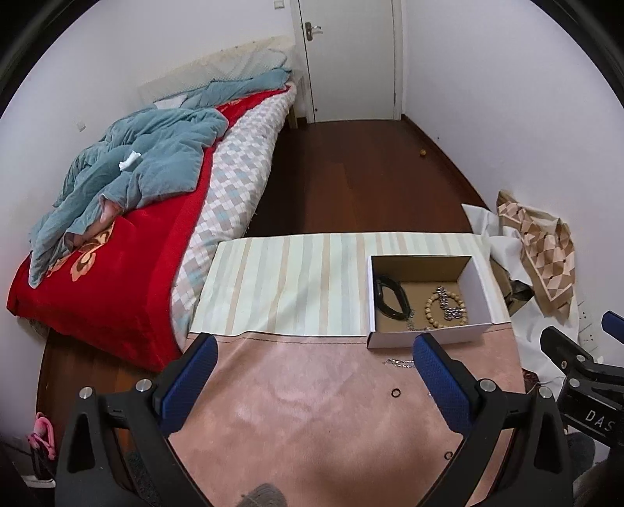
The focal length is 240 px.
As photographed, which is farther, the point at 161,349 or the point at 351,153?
the point at 351,153

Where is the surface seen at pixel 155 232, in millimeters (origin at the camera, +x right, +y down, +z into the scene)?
(-364, -74, 457)

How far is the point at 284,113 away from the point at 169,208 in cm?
98.1

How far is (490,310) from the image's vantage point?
265mm

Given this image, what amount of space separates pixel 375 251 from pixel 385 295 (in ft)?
0.32

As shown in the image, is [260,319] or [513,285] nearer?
[260,319]

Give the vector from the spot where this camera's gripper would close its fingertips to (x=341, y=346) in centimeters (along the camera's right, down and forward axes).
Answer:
(4.1, 8.5, 20.8)

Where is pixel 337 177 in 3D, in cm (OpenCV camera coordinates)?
(14.1, -52.9, 138.1)

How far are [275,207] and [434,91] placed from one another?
1425 millimetres

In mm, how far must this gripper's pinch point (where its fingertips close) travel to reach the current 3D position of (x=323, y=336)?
232

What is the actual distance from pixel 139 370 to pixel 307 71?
7.935 ft

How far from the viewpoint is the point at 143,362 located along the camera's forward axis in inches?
18.32

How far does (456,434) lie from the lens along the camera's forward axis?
0.23 meters

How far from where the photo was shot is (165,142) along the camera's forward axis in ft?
1.95

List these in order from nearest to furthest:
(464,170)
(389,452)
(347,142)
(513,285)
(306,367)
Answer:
(389,452) < (306,367) < (513,285) < (464,170) < (347,142)

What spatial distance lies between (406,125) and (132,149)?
2.21m

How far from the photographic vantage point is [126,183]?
21.21 inches

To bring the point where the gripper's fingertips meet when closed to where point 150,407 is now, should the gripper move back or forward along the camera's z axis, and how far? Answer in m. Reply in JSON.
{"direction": "back", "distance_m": 0.077}

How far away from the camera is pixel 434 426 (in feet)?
0.80

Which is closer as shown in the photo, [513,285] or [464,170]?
[513,285]

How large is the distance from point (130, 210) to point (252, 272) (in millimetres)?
504

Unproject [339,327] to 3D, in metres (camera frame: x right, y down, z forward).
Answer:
(0.039, 0.096, 0.356)

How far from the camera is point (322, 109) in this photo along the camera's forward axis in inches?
76.04

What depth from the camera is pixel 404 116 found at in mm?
1903

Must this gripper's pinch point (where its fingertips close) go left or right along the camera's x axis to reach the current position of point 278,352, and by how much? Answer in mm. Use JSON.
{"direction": "left", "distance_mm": 53}

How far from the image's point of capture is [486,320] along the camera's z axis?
0.884 ft

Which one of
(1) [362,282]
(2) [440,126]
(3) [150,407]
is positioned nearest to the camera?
(3) [150,407]
